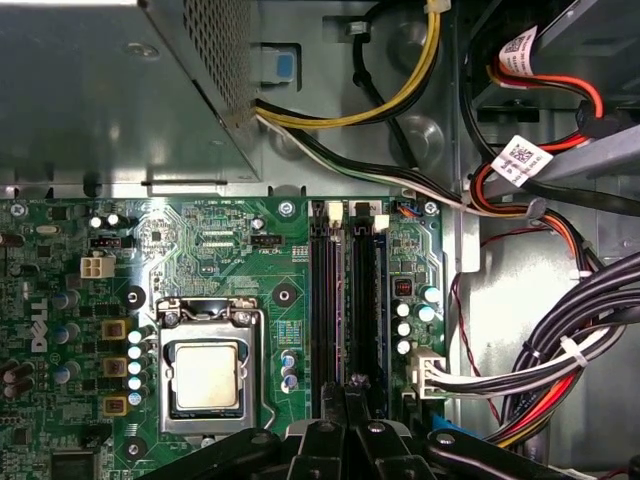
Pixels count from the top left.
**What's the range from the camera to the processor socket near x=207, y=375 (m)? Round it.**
0.19 m from the camera.

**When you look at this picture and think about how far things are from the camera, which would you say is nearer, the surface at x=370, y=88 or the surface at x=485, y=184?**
The surface at x=485, y=184 is nearer the lens.

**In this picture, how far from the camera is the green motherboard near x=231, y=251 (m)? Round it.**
That's 0.20 m.

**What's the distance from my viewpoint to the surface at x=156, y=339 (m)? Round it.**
0.20 m from the camera.

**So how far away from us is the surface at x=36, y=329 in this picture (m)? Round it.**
The surface at x=36, y=329 sits about 0.20 m away.

